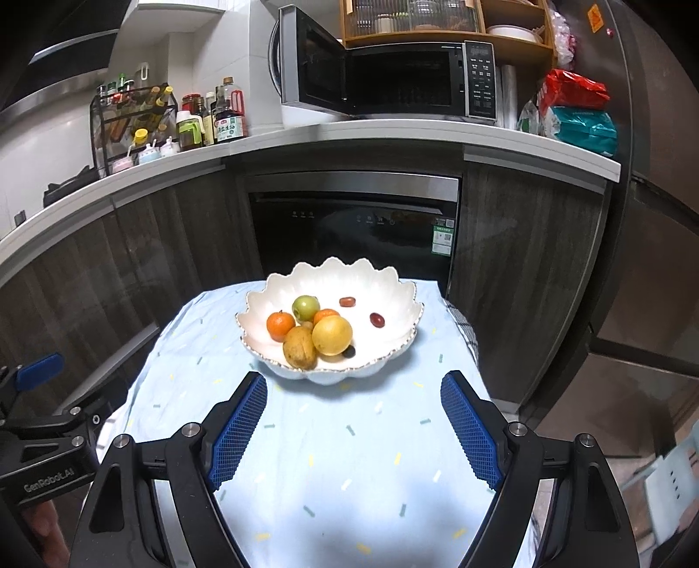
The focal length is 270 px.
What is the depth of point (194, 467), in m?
0.054
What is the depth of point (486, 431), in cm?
7.2
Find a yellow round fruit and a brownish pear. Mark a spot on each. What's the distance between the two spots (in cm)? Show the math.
Yellow round fruit: pixel (332, 334), depth: about 36.0 cm
Brownish pear: pixel (299, 348), depth: about 36.5 cm
Offset in the image plane: about 5.1 cm
Depth offset = 36.5 - 36.0 = 0.5 cm
Total distance = sqrt(offset in the image plane^2 + depth offset^2) = sqrt(5.1^2 + 0.5^2) = 5.1 cm
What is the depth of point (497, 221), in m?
0.479
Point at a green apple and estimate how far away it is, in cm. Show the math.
Position in the image: (305, 307)
Opposite edges: (292, 312), (319, 305)
Size in the image = sqrt((319 - 292)^2 + (312 - 305)^2) = 28 px
Real size: about 4.6 cm
Depth = focal length * real size / size in the image = 270 * 4.6 / 28 = 44.4 cm
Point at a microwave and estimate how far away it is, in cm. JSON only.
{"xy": [393, 79], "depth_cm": 57.4}
